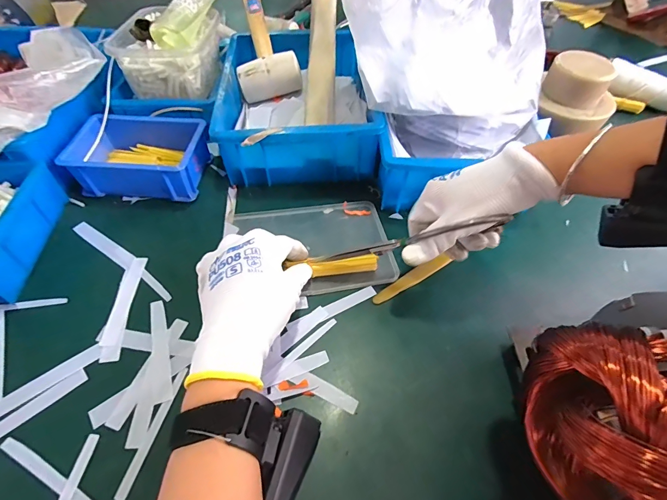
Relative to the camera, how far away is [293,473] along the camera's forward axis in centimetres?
26.3

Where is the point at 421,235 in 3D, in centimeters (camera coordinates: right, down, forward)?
(7.5, -1.3, 31.0)

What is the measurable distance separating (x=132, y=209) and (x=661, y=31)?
3.638 ft

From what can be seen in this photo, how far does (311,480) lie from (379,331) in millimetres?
139

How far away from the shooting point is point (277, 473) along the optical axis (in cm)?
25.2

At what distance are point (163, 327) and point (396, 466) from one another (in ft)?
0.78

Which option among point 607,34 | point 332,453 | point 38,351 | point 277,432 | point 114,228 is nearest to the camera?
point 277,432

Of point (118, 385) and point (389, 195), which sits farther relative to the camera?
point (389, 195)

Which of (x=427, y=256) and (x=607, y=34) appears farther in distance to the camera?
(x=607, y=34)

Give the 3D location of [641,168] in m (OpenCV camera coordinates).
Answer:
(0.203, -0.054, 0.240)

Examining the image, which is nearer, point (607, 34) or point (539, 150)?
point (539, 150)

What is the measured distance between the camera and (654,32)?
809mm

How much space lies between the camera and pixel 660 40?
81.1 centimetres

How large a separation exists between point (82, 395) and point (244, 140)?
28.4cm

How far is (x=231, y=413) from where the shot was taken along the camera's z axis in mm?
233

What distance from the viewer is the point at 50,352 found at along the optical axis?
0.33 meters

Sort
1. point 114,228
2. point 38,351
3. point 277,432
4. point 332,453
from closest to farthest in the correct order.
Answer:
point 277,432 < point 332,453 < point 38,351 < point 114,228

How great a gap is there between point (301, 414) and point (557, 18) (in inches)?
40.96

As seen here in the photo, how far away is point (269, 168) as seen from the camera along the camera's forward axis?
1.462ft

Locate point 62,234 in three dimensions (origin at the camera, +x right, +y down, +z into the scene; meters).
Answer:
(-0.300, -0.017, 0.404)

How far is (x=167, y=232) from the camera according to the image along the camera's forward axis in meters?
0.41

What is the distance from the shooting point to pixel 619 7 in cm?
83.8

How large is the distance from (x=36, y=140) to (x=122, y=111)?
0.11 m
